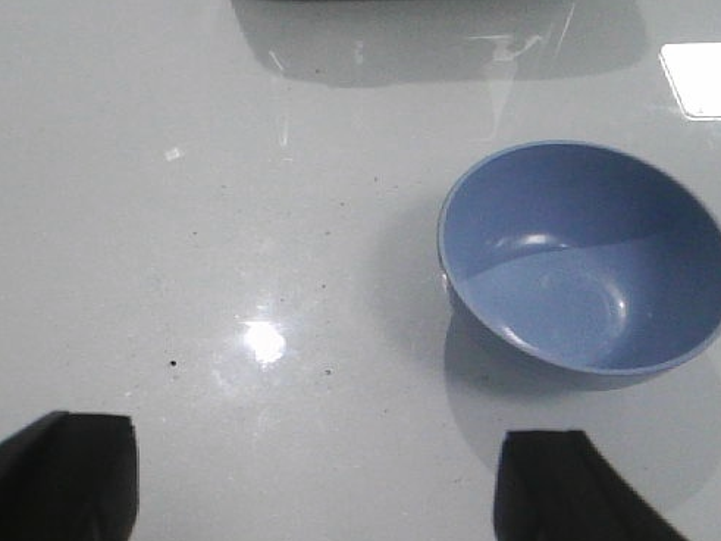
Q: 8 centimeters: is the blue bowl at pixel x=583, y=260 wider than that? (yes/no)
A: Yes
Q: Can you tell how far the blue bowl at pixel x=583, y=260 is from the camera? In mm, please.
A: The blue bowl at pixel x=583, y=260 sits about 392 millimeters away.
